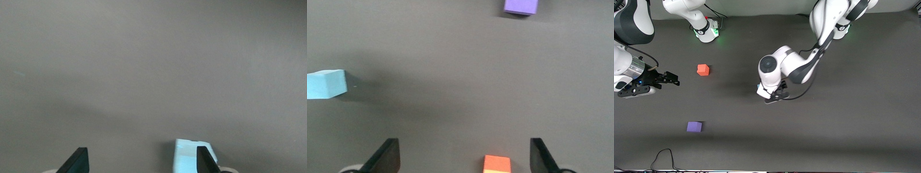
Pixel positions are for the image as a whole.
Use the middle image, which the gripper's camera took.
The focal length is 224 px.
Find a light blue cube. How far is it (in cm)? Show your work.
Position in the image: (325, 84)
Edge pixels: (322, 70), (327, 98)
Span in the image = √((327 - 322)² + (98 - 70)²) = 28 px
Physical span ≈ 6.8 cm
Depth = focal length · physical span / span in the image = 224 · 6.8 / 28 = 54.4 cm
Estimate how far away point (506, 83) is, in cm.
53.1
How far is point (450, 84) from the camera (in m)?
0.55
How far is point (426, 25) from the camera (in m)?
0.53
